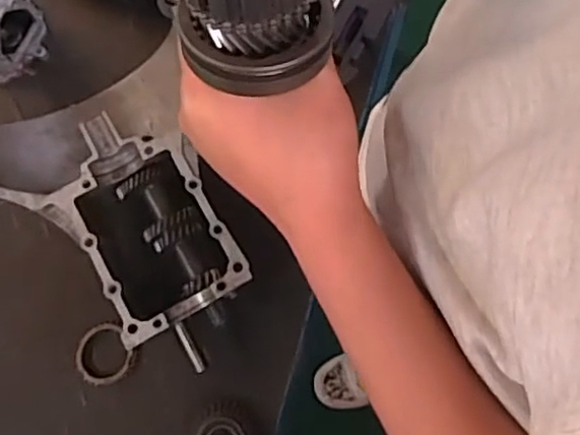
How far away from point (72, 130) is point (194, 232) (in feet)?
0.680

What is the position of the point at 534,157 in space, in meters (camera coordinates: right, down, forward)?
(0.090, -0.022, 0.232)

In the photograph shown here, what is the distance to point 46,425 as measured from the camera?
776 millimetres

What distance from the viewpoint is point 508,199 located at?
0.782 ft

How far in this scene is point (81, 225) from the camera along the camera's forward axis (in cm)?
67.7

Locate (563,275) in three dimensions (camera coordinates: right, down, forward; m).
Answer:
(0.091, 0.019, 0.216)

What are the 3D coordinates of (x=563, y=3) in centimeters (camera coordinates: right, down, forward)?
(10.3, -8.0, 23.1)

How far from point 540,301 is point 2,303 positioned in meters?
0.711

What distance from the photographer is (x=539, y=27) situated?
0.242m

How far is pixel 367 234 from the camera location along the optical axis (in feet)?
0.994

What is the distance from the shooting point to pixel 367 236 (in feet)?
0.994

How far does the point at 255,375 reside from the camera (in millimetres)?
740

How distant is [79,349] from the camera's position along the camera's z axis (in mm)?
759

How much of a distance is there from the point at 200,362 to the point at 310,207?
1.473 ft

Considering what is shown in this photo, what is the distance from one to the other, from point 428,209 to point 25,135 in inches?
22.98

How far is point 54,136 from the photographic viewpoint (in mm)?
781
